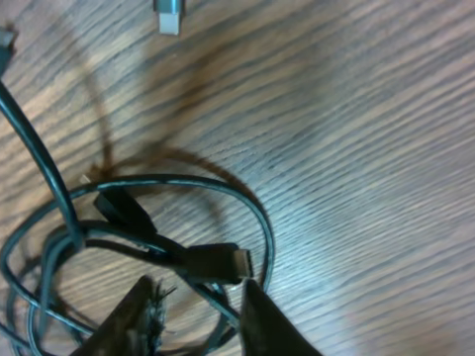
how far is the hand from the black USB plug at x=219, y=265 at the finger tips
0.9 cm
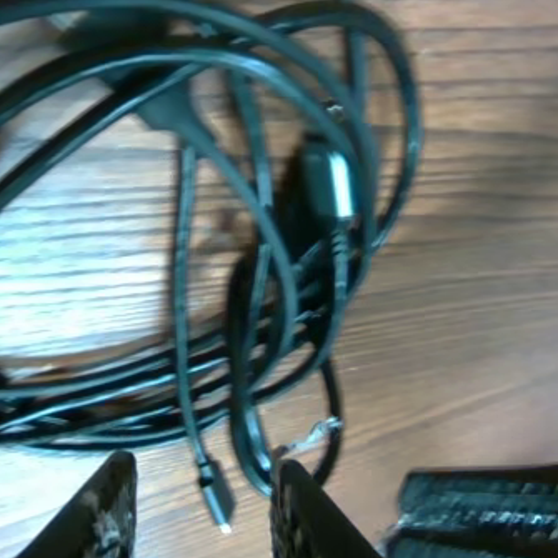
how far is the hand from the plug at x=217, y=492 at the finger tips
10.7 cm
